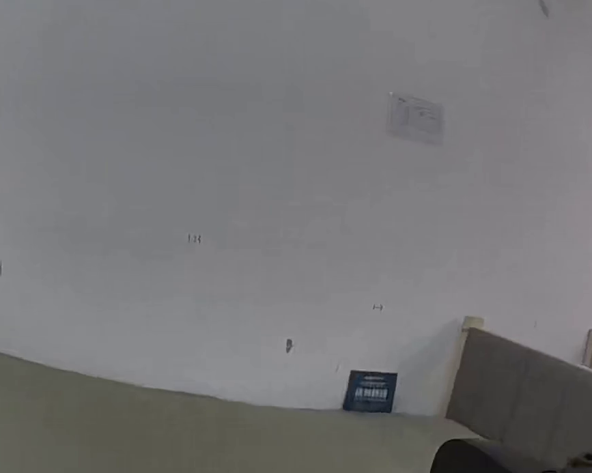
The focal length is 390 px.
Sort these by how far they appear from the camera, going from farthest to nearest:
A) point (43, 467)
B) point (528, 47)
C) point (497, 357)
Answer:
point (528, 47)
point (497, 357)
point (43, 467)

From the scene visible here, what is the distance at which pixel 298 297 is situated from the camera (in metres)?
1.20

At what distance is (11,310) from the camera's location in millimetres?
995

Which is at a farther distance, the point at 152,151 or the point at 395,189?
the point at 395,189

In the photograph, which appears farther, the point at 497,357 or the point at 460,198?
the point at 460,198

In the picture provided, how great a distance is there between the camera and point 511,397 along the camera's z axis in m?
0.92

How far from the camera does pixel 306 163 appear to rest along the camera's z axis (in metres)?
1.21

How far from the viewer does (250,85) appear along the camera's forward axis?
3.836 ft

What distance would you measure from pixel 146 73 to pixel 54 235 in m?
0.59

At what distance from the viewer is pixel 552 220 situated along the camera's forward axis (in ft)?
4.69

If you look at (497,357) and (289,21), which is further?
(289,21)

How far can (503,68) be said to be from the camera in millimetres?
1390

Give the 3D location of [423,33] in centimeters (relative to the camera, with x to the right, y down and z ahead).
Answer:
(50.8, -75.4, 131.0)

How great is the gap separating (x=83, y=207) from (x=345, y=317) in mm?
894

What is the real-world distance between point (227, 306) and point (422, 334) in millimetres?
674

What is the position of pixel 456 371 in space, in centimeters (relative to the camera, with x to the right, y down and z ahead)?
(56.3, 44.6, 122.2)

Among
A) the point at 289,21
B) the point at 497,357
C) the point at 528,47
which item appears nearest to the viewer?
the point at 497,357

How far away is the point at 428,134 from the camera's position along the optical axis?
1301mm

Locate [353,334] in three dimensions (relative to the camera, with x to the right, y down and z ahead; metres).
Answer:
(0.192, 0.314, 1.233)

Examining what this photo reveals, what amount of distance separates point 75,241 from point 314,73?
0.94 m

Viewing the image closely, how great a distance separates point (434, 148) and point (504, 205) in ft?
1.20

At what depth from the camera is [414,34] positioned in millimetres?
1300

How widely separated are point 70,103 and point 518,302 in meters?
1.76
